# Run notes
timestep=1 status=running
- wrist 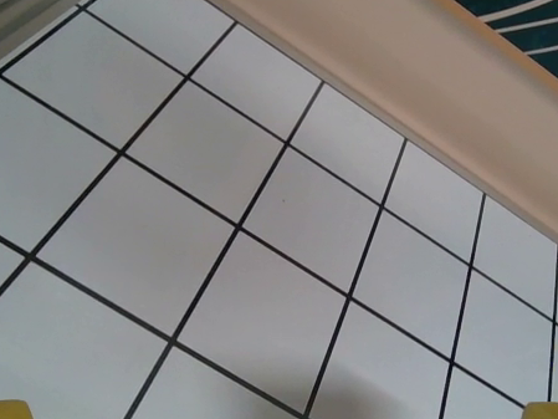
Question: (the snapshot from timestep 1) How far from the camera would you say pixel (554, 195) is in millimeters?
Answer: 515

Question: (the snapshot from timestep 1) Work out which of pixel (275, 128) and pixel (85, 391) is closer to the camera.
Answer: pixel (85, 391)

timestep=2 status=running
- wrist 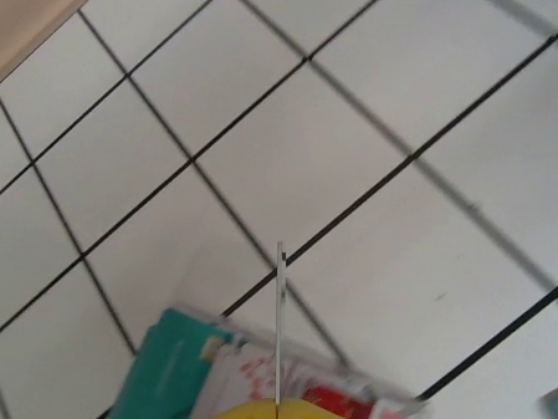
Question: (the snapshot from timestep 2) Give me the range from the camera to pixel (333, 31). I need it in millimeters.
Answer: 325

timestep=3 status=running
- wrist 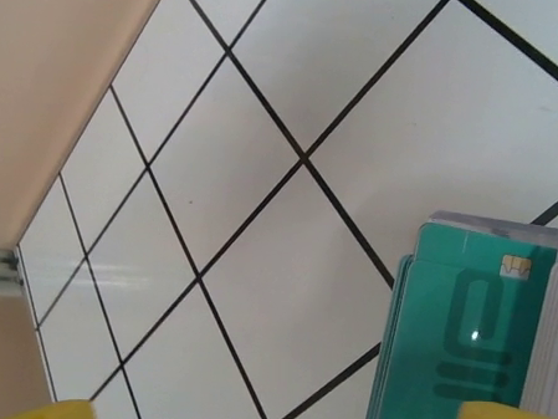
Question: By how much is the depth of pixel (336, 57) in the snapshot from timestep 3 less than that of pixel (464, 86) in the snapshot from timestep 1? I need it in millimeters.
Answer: 224

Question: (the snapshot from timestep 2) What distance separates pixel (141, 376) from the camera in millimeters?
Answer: 213

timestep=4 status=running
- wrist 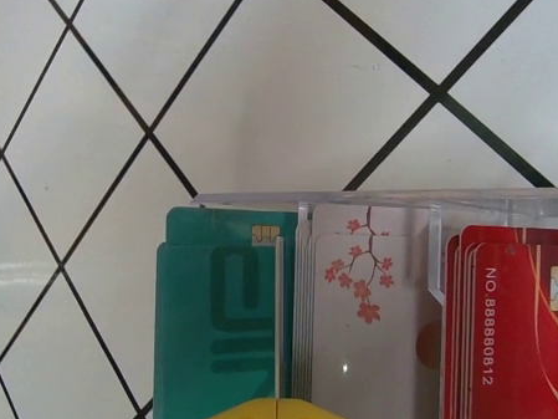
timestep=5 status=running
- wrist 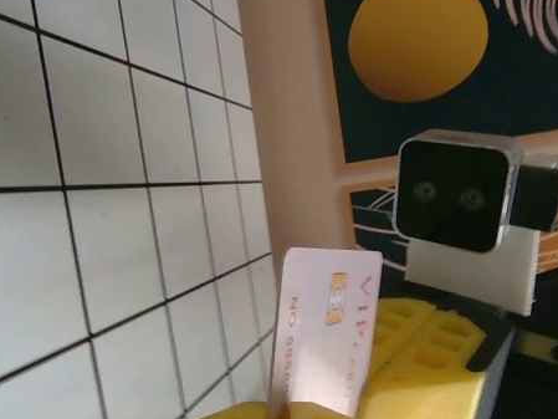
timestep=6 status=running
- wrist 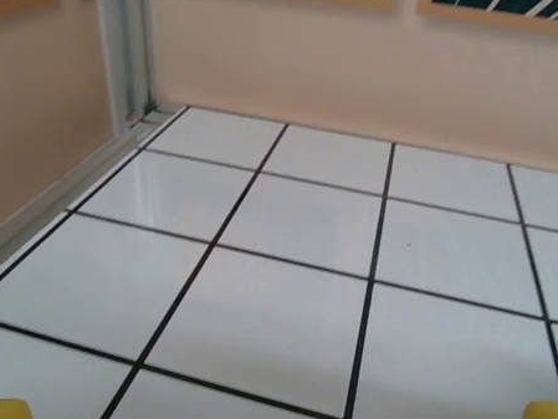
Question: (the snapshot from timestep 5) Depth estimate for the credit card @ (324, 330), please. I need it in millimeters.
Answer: 102

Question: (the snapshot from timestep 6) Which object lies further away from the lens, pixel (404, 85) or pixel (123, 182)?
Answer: pixel (404, 85)

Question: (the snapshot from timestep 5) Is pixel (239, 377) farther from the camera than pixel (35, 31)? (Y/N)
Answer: Y

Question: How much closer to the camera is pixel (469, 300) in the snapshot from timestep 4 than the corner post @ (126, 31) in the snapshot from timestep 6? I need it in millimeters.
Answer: 359

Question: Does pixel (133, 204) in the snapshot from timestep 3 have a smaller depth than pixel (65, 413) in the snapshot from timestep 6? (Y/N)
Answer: N

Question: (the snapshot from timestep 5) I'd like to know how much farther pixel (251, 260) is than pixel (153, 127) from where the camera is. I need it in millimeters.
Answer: 182

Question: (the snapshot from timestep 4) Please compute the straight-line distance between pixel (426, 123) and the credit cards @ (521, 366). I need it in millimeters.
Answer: 89

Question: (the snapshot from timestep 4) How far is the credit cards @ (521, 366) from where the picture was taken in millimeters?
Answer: 111

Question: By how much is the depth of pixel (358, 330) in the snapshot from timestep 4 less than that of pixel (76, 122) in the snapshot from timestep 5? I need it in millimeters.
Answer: 219

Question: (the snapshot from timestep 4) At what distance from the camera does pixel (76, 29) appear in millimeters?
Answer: 287

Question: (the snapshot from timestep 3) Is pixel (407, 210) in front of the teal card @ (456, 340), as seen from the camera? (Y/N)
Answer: N

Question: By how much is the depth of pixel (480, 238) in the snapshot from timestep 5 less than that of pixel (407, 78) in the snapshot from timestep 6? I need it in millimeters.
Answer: 274

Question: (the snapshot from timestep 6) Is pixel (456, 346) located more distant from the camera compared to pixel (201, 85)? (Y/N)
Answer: N

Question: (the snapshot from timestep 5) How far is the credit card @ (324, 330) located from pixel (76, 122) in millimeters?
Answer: 291

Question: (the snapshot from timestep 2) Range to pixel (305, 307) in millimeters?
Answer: 266

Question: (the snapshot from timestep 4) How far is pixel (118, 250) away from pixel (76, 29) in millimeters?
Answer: 133

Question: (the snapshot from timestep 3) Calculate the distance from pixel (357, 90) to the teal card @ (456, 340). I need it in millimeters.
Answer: 146

